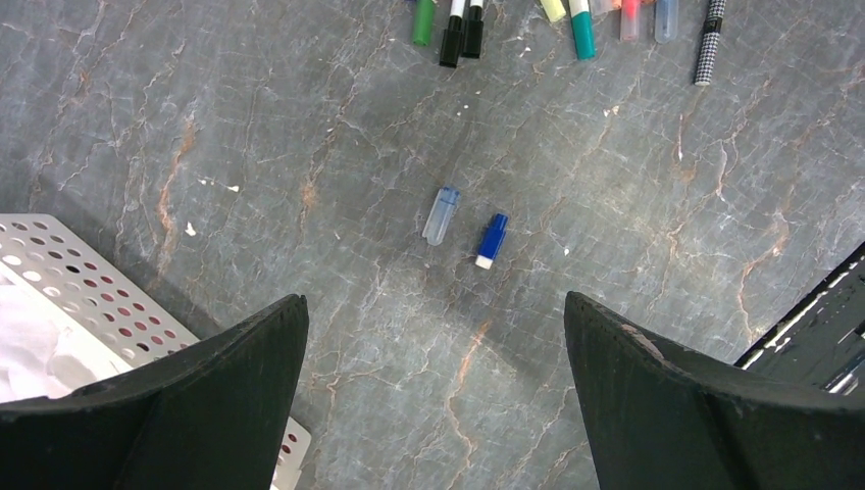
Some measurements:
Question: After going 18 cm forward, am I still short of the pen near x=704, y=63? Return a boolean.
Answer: True

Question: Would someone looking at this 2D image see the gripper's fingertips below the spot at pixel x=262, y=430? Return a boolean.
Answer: False.

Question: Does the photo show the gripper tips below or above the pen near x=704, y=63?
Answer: In the photo, the gripper tips are below the pen near x=704, y=63.

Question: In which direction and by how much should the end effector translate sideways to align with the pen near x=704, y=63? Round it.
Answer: 20 cm to the right or so.

